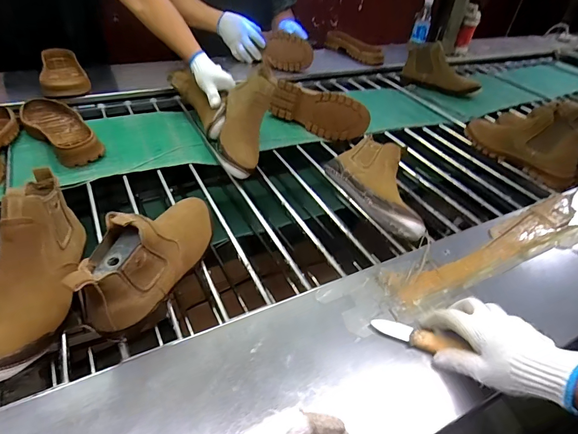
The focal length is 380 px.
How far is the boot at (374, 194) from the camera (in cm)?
79.1
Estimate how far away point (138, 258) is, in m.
0.516
